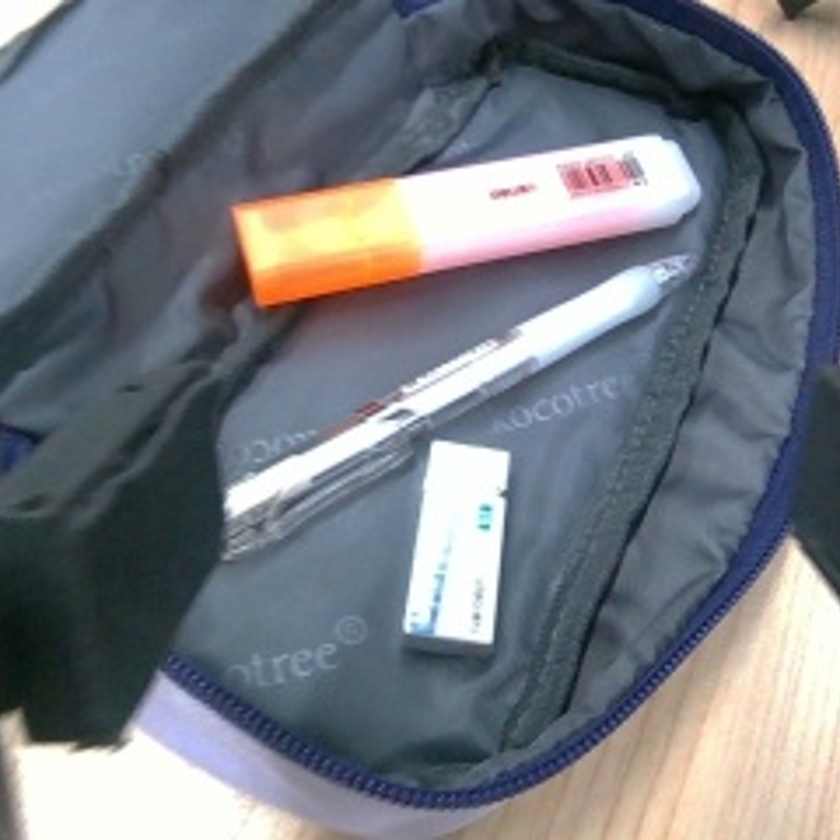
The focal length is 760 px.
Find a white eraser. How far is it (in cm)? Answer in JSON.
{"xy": [463, 502], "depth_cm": 16.0}
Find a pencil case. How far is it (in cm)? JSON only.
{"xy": [5, 271], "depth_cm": 15.7}
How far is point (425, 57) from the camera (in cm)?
22.6
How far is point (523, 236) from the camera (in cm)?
18.7
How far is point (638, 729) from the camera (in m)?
0.156
